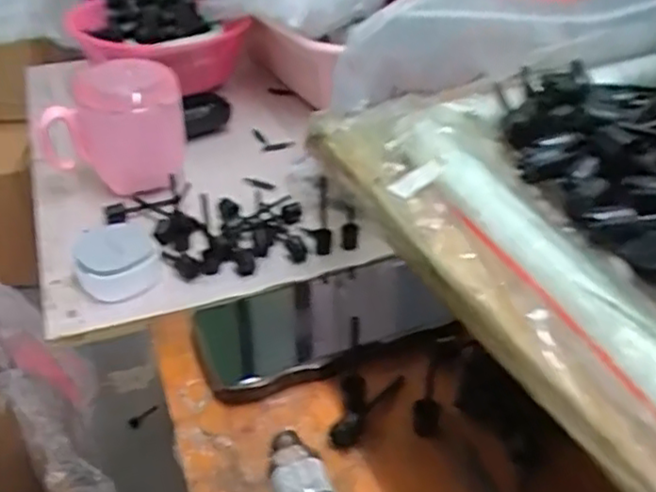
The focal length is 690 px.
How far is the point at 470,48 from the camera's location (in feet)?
1.674

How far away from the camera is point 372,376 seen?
1.327 feet

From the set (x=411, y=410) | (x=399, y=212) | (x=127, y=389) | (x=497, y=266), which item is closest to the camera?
(x=497, y=266)

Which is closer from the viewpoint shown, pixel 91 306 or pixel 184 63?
pixel 91 306

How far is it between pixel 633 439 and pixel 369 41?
0.979 feet

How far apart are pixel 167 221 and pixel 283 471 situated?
30.1 centimetres

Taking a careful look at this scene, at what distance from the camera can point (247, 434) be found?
1.240ft

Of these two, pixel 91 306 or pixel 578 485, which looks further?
pixel 91 306

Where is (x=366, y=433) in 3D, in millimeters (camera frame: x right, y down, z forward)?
(21, 101, 375)

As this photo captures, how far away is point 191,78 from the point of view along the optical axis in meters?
0.694

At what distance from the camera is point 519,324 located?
0.800 feet

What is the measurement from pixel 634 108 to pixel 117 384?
1.208m

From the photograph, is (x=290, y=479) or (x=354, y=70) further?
(x=354, y=70)

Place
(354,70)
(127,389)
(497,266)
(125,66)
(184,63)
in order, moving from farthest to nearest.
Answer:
(127,389) → (184,63) → (125,66) → (354,70) → (497,266)

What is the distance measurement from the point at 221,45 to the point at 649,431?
58.0 centimetres

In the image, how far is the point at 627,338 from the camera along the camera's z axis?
220 millimetres

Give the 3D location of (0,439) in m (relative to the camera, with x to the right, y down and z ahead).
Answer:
(-0.365, 0.216, 0.770)

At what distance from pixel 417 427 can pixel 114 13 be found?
0.516 metres

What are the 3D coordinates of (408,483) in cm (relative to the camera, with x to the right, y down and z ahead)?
(4.2, 12.3, 35.9)

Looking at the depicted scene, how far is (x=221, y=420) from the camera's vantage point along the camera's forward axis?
1.268 feet

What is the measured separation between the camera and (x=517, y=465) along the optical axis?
35.3cm

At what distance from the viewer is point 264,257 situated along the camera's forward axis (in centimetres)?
51.1

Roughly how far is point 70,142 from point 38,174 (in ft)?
0.190
